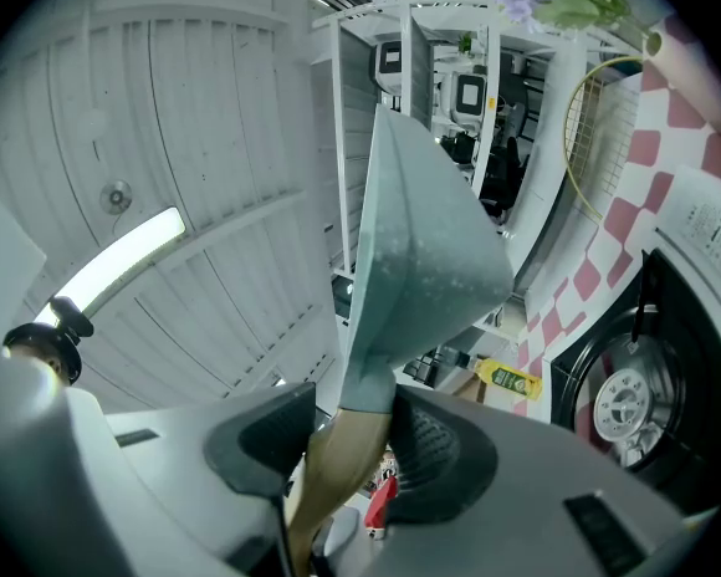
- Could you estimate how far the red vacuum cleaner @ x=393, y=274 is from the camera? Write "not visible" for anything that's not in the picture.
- not visible
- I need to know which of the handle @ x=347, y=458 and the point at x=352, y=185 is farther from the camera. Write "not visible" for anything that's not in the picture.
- The point at x=352, y=185 is the more distant one.
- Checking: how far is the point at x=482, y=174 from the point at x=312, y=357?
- 431 cm
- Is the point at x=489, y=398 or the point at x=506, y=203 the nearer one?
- The point at x=506, y=203 is closest.
